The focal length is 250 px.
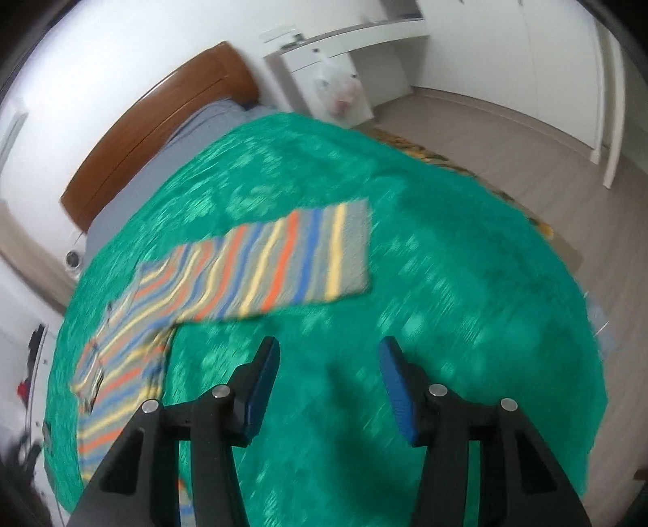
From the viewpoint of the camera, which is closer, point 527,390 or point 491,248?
point 527,390

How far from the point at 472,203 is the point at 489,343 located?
0.457 feet

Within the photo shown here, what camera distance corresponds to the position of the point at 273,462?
0.128 meters

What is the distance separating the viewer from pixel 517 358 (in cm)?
10.7

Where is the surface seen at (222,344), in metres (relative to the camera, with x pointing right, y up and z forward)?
(-0.095, -0.061, 0.205)

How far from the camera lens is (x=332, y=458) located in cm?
11.7

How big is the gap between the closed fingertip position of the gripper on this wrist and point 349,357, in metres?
0.032

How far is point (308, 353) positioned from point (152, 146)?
1800 millimetres

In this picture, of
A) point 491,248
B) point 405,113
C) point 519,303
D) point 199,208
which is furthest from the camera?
point 405,113

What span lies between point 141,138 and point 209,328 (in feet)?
5.787

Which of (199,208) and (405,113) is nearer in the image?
(199,208)

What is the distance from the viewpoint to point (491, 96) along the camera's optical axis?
102.9 cm

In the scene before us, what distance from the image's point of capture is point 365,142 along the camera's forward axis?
364 millimetres

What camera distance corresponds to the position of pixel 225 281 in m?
0.250

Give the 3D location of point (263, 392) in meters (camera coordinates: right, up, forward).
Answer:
(-0.025, -0.044, 0.086)

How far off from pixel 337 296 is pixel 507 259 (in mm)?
129

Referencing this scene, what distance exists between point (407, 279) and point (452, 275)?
32 millimetres

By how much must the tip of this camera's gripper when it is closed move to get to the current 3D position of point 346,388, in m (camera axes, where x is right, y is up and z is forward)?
(0.010, -0.032, 0.013)

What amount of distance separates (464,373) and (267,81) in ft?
6.456

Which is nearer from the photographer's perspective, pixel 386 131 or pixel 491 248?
pixel 491 248

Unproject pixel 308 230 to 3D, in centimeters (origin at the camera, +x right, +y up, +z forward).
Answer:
(-1.9, 4.5, 23.7)

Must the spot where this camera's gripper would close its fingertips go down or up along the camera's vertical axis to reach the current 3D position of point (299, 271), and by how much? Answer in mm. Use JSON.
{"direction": "up", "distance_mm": 41}

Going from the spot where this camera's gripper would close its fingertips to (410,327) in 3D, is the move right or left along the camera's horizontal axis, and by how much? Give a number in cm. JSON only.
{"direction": "right", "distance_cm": 5.0}

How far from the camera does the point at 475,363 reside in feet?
0.386

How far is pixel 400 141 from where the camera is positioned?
127.1cm

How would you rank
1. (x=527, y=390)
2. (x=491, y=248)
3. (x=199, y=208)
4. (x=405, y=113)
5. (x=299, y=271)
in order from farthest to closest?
(x=405, y=113) > (x=199, y=208) > (x=299, y=271) > (x=491, y=248) > (x=527, y=390)

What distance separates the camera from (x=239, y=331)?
20.6cm
